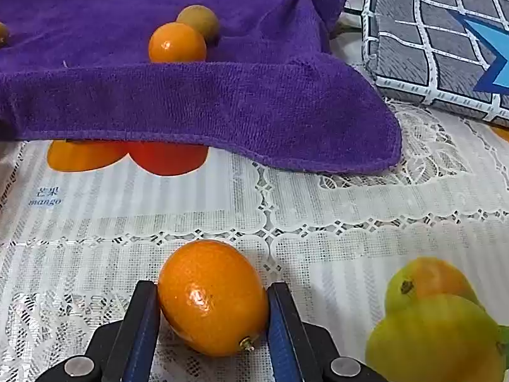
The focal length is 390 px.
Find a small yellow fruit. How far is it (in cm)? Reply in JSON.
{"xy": [444, 341], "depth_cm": 10.9}
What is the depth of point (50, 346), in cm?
11.9
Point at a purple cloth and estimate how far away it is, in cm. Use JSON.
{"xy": [269, 95], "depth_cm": 15.2}
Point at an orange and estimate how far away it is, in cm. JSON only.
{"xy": [213, 298], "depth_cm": 10.2}
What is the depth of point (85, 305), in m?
0.130
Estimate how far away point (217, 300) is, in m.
0.102
